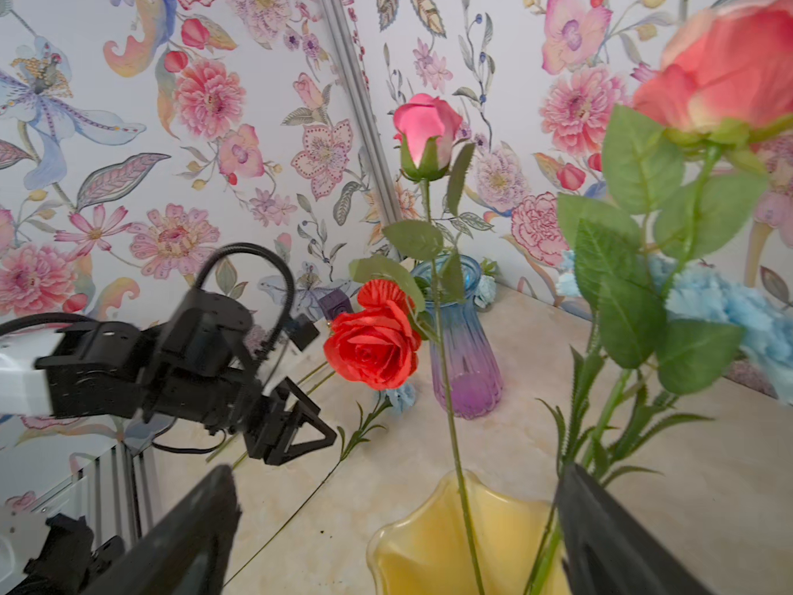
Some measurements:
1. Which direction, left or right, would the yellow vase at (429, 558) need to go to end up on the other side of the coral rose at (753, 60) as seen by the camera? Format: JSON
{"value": "right"}
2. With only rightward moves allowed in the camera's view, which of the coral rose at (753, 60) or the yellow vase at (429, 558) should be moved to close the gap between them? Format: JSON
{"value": "the yellow vase"}
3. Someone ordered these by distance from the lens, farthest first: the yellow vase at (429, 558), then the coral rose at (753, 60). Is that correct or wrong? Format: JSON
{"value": "correct"}
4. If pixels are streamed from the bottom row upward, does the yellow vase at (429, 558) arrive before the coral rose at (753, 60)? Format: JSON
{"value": "yes"}
